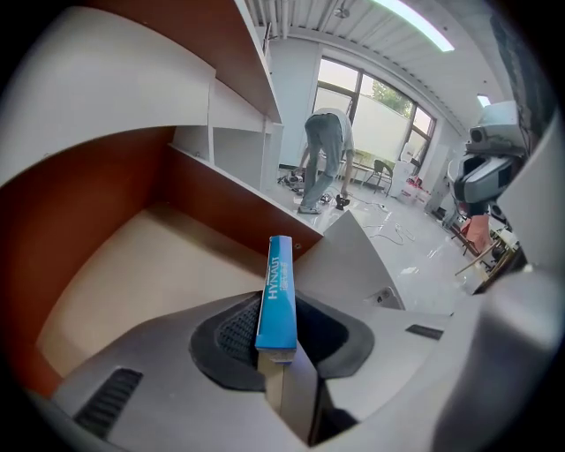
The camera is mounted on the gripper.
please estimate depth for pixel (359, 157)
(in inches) 108.0
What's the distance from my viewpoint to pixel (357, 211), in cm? 155.5
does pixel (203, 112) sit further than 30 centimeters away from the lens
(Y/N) N.
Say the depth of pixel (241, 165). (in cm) 63.6
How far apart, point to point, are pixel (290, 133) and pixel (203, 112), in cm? 274.4
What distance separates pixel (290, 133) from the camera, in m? 2.275
